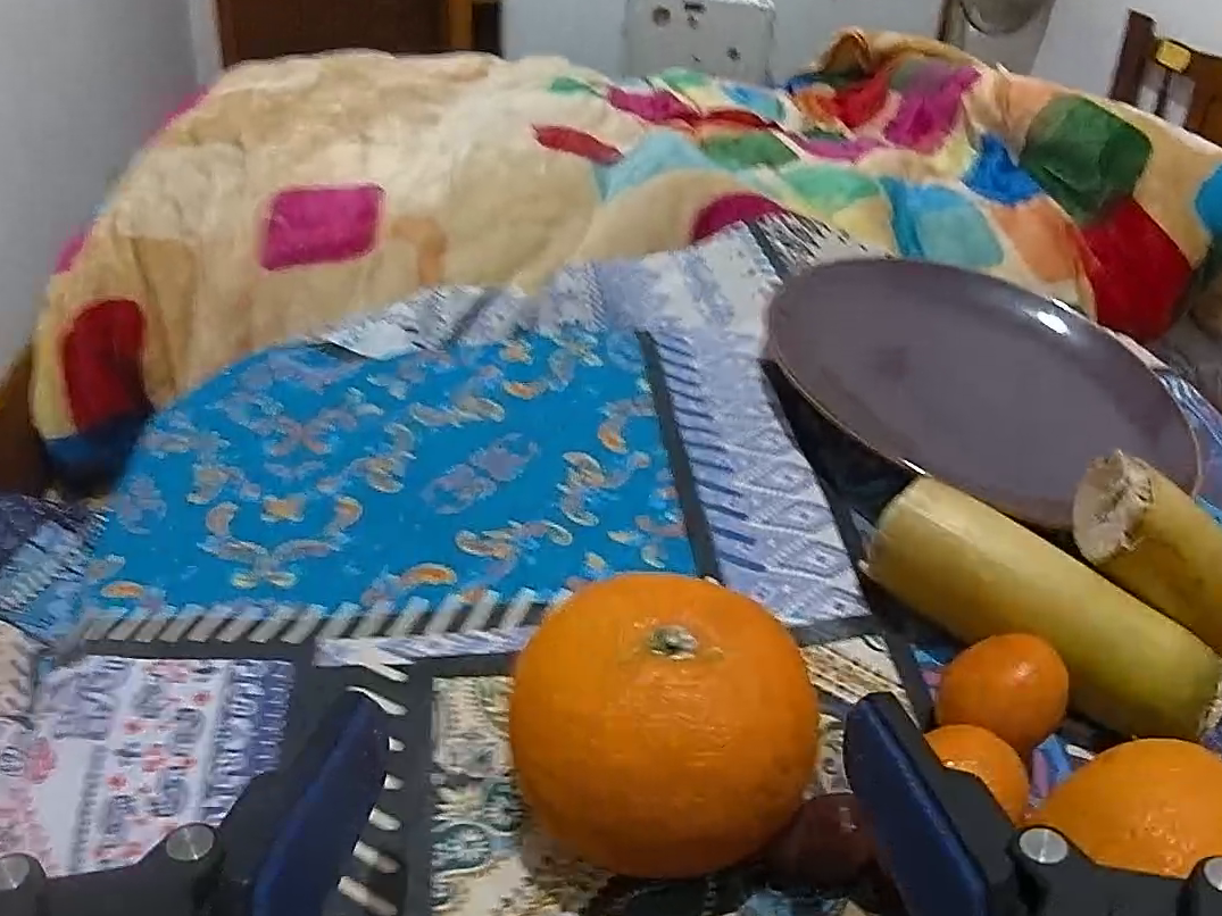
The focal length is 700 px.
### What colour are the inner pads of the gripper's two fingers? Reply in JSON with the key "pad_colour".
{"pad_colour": "blue"}

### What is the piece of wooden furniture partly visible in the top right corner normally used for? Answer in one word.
Sitting

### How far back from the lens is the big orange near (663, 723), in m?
About 0.114 meters from the camera.

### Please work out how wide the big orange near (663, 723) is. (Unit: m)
About 0.057 meters, judging by the image.

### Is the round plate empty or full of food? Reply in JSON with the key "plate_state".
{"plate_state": "empty"}

